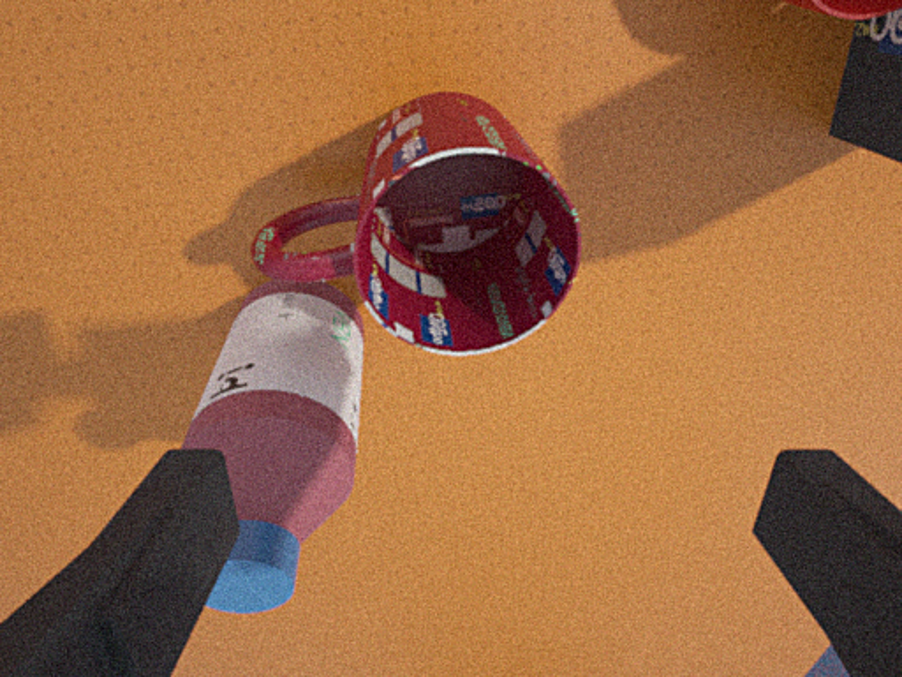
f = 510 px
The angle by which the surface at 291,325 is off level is 90 deg.
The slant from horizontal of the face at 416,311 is 90 deg.
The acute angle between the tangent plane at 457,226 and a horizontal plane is 0 deg.
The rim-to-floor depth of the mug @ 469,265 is 7.5 cm.
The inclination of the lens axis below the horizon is 53 deg.
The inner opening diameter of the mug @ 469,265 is 6.8 cm.
